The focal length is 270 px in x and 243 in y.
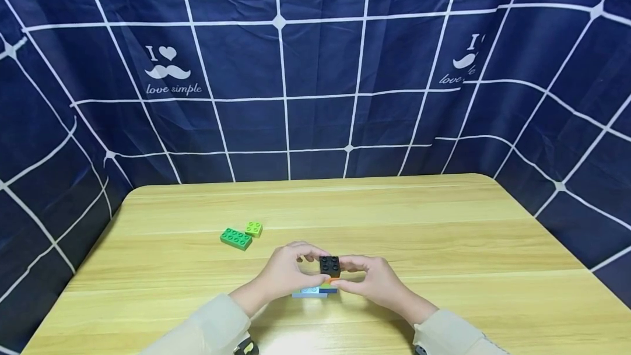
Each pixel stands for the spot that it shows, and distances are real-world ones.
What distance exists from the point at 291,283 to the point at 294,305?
0.380ft

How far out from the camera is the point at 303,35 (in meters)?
0.499

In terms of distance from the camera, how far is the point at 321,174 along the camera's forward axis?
2.509ft

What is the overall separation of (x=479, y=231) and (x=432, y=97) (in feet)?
1.157

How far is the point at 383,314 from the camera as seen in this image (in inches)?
18.79

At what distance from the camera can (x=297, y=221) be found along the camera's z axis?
636 mm

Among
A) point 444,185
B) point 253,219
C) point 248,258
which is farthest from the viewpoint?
point 444,185

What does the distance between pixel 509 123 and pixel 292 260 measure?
2.127 ft

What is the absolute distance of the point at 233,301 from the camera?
36.2 centimetres

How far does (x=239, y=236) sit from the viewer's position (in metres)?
0.578

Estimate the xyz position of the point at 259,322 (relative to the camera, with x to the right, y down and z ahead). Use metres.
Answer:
(-0.098, 0.278, 0.462)

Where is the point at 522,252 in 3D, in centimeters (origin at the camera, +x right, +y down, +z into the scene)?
(42.6, 17.2, 60.5)

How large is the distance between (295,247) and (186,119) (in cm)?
41.0

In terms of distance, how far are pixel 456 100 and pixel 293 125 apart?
38.2 centimetres

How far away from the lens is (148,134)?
0.606m

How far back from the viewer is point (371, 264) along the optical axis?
17.63 inches

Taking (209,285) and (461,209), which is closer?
(209,285)

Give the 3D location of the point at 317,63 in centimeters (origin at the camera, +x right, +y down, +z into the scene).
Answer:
(0.2, -25.1, 53.4)

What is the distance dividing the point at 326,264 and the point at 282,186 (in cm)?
33.3

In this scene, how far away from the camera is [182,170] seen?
700 mm

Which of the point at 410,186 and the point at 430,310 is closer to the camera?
the point at 430,310

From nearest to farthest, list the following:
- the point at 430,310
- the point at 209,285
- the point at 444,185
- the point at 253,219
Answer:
the point at 430,310, the point at 209,285, the point at 253,219, the point at 444,185

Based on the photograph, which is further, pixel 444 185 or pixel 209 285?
pixel 444 185
